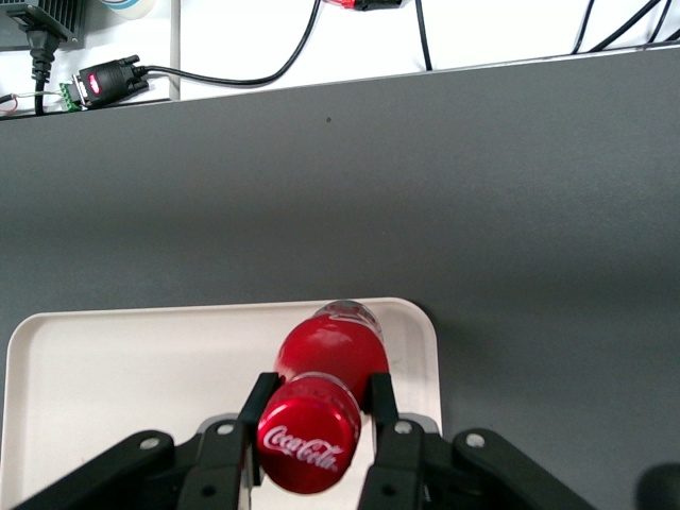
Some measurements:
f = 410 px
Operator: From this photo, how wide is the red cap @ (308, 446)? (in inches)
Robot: roughly 1.0 in
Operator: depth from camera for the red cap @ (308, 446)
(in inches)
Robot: roughly 4.2 in
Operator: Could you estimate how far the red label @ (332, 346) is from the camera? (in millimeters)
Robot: roughly 156 mm
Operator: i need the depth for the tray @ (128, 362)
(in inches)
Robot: roughly 14.1 in
